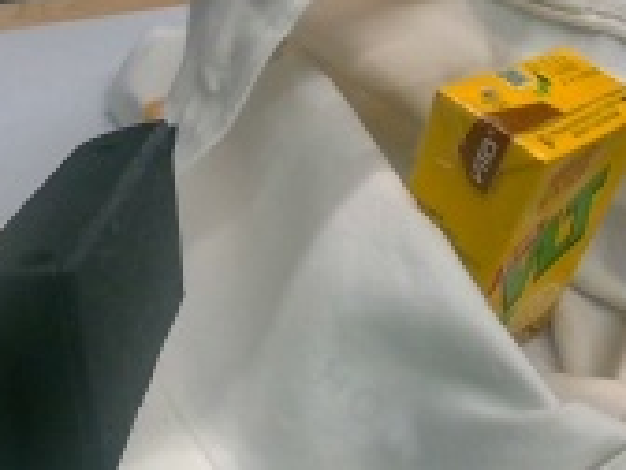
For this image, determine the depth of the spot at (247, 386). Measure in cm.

approximately 25 cm

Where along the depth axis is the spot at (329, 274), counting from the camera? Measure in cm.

approximately 24 cm

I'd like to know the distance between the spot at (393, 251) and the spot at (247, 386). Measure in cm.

approximately 6 cm

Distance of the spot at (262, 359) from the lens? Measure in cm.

approximately 25 cm

